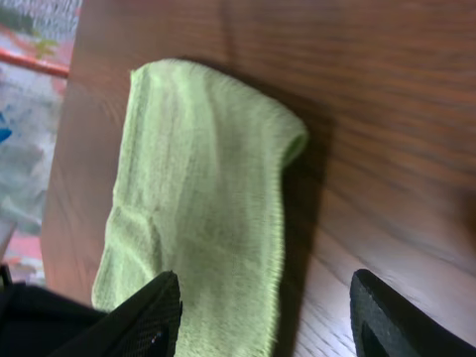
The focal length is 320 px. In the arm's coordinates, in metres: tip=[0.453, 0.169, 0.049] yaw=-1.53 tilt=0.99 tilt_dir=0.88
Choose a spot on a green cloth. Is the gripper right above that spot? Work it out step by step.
Green cloth: at (214, 138)
Going straight down, the gripper lands at: (368, 276)
Gap right in the picture ≈ -0.114 m
Gap up in the picture ≈ 0.083 m
Picture right, in the arm's axes = (cos(yaw), sin(yaw)) = (cos(-1.53), sin(-1.53)) = (0.041, -0.999)
Picture up, in the arm's axes = (-sin(yaw), cos(yaw)) = (0.999, 0.041)
Move = gap right × picture right + gap up × picture up = -0.114 × (0.041, -0.999) + 0.083 × (0.999, 0.041) = (0.078, 0.117) m
Goal = tip + move = (0.453, 0.169) + (0.078, 0.117) = (0.531, 0.286) m
Length of the move = √(0.078² + 0.117²) = 0.141 m
Lined up (within 0.02 m)? 0.141 ≥ 0.02, so no
